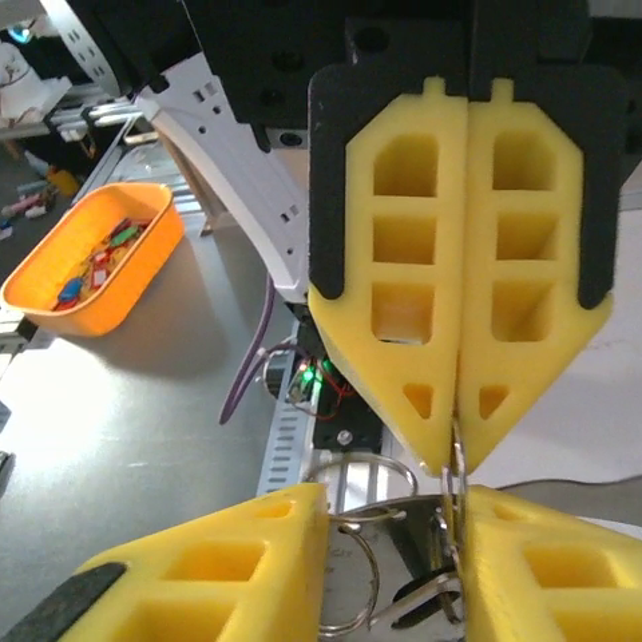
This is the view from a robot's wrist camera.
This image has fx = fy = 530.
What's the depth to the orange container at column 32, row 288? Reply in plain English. Judging by eye, the orange container at column 32, row 288 is 70.9 cm from the camera.
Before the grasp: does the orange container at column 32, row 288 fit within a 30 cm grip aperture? Yes
